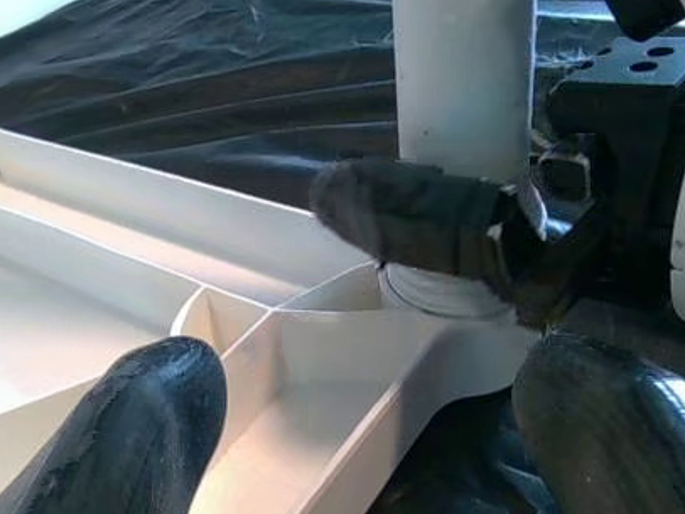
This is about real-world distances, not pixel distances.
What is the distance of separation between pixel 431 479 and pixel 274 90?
0.307 metres

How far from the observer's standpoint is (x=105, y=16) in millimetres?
621

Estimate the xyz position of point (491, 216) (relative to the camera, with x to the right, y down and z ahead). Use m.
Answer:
(0.033, -0.009, 0.156)

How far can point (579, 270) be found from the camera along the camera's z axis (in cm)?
16.3

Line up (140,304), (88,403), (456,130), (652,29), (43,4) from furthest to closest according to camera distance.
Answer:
(43,4), (140,304), (456,130), (652,29), (88,403)

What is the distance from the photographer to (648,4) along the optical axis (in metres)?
0.132

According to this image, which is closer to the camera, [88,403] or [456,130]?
[88,403]

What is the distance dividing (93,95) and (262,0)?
0.191 metres

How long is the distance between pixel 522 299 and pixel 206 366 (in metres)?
0.094

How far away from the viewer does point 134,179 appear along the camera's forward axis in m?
0.308

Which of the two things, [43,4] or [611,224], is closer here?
[611,224]

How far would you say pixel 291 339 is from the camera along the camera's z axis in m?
0.215

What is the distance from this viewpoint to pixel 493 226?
156 millimetres

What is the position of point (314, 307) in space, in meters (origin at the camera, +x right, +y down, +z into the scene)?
(-0.009, 0.016, 0.218)

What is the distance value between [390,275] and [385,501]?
65mm

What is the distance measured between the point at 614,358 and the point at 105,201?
282mm

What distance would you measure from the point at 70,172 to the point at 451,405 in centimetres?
22.5

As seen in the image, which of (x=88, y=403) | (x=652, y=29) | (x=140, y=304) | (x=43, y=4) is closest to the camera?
(x=88, y=403)

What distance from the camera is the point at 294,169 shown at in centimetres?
35.6

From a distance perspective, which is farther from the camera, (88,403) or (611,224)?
(611,224)

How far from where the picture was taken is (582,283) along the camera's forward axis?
0.548ft

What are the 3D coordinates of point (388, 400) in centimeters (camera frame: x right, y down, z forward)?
(1.2, 3.8, 18.0)

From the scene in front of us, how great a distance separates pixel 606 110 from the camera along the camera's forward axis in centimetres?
15.5
